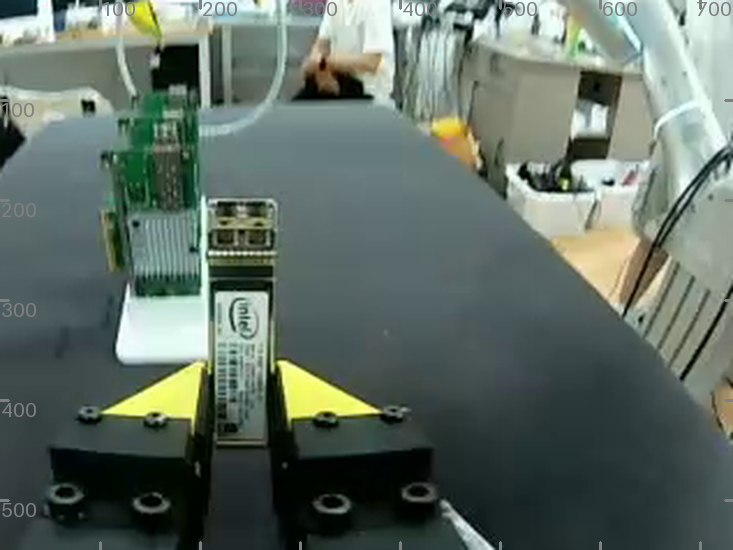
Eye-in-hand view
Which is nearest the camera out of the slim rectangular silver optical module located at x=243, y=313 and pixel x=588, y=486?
the slim rectangular silver optical module located at x=243, y=313
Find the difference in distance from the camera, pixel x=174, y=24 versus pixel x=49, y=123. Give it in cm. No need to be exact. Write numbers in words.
one hundred forty-nine centimetres
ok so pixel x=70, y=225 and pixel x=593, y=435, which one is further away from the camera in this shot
pixel x=70, y=225
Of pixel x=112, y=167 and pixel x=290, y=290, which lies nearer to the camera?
pixel x=112, y=167
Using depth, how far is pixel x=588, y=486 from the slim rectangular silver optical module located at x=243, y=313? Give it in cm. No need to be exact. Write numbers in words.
twenty-nine centimetres
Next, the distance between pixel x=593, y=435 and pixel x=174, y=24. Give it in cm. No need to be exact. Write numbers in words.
two hundred sixty-seven centimetres
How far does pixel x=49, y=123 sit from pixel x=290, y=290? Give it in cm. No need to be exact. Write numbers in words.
sixty-six centimetres
